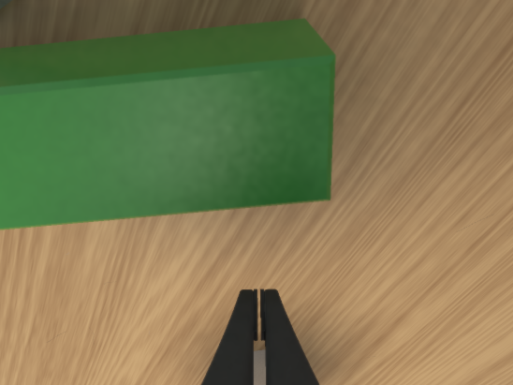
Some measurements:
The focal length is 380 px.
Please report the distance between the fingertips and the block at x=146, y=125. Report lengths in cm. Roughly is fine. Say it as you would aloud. eight centimetres
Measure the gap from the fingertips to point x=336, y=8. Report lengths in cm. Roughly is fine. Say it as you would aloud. ten centimetres
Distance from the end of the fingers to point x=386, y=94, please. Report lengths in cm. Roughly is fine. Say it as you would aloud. nine centimetres
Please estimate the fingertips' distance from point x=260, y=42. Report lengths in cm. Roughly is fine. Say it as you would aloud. nine centimetres
